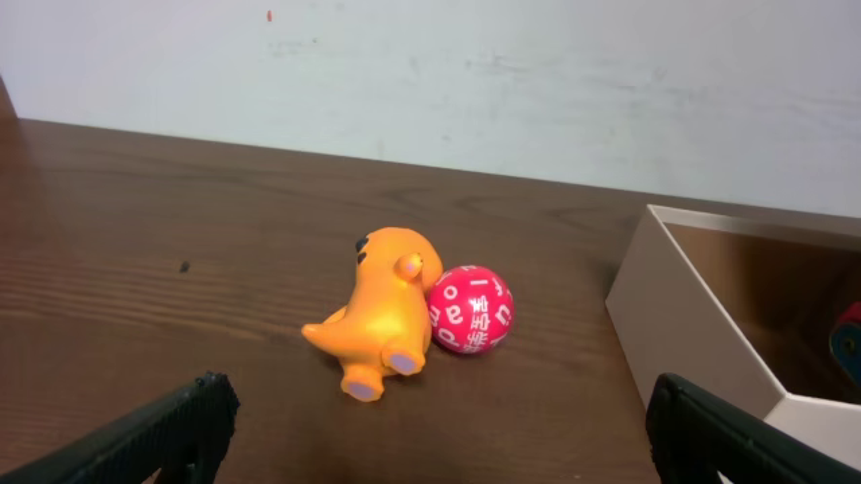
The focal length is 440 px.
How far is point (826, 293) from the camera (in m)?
0.368
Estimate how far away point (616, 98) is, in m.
0.556
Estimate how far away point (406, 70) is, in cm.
54.4
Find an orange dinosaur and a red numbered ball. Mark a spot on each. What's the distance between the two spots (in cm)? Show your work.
Orange dinosaur: at (374, 334), depth ≈ 25.3 cm
Red numbered ball: at (471, 301), depth ≈ 29.1 cm
Difference in the image plane ≈ 6.1 cm
Depth difference = 29.1 - 25.3 = 3.8 cm
Distance = √(difference in the image plane² + depth difference²) = √(6.1² + 3.8²) = 7.2 cm
